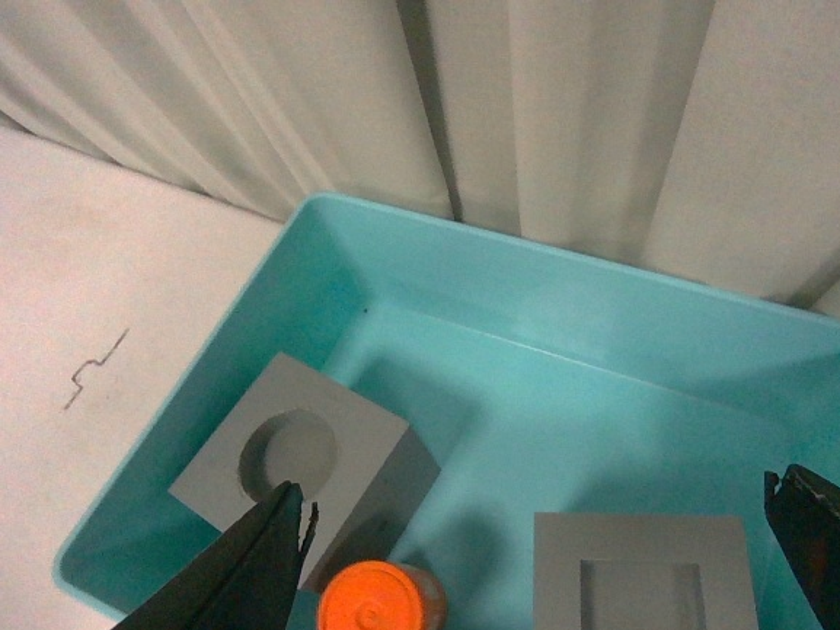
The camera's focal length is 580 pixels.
Advance the TCP 40 cm along its approach direction: would it remain short of the round-hole cube at (299, 466)?
=> No.
Looking down the gripper's axis, how far ahead of the tips is the orange cylinder at (380, 619)? (in cm) Number only.
=> 8.1
Describe the move, relative to the hand, that would put the fingertips at the square-recess cube at (648, 613). (in cm) Number only. Positive means right and down and forward.
=> +6.8, +14.6, +8.1
how far is the orange cylinder at (380, 619) off the gripper centerline, left or right? (in cm) Number only. Use signs: + is right.
=> -4.5
Homework: given the wrist camera view, must the robot's hand move up or down to point directly at the orange cylinder at (380, 619)?
=> down
On which side, left or right, of the fingers is the round-hole cube at (299, 466)?
=> left
